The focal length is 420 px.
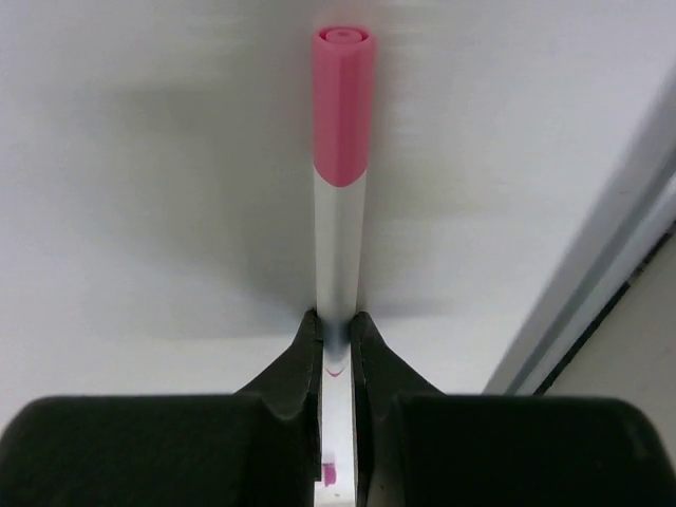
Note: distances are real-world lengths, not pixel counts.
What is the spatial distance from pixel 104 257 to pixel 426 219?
0.312 feet

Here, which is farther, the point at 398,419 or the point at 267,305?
the point at 267,305

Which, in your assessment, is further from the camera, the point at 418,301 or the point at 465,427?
the point at 418,301

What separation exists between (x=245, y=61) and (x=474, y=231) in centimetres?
8.0

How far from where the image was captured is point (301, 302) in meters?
0.146

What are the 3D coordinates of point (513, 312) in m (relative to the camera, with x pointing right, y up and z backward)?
(0.065, -0.021, -0.161)

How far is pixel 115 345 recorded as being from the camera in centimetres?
15.6

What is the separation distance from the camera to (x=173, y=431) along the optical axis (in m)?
0.032

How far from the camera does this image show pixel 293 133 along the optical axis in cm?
9.7

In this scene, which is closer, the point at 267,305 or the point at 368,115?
the point at 368,115

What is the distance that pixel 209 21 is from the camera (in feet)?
0.256

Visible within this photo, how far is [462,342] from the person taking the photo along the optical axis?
0.175 meters

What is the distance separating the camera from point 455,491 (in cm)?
3.3

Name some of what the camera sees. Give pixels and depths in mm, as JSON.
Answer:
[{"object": "white pen", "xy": [338, 226], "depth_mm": 105}, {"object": "table", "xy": [128, 211], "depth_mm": 110}]

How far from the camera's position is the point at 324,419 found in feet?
0.705

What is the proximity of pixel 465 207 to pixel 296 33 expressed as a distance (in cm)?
6.5

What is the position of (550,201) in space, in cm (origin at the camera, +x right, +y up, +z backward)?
(5.9, 1.7, -12.0)

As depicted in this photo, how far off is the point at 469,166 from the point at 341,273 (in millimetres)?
45
